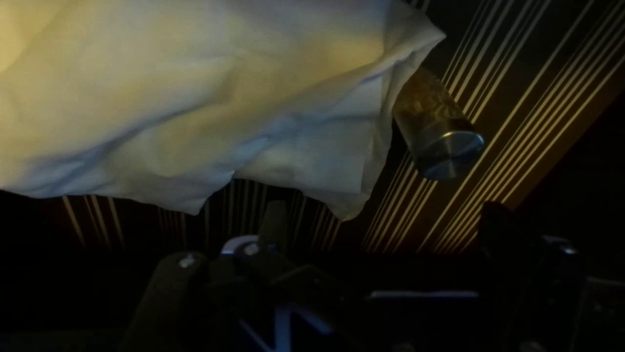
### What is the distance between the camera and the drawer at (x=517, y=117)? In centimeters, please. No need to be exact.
33 centimeters

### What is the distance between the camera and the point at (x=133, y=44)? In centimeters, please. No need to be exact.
18 centimeters

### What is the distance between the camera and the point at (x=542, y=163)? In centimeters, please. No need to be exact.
38 centimeters

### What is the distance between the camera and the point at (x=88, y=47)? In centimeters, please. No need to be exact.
18 centimeters

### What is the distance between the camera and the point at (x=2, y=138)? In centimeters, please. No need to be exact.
18 centimeters

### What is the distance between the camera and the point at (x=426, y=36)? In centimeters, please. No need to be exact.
21 centimeters

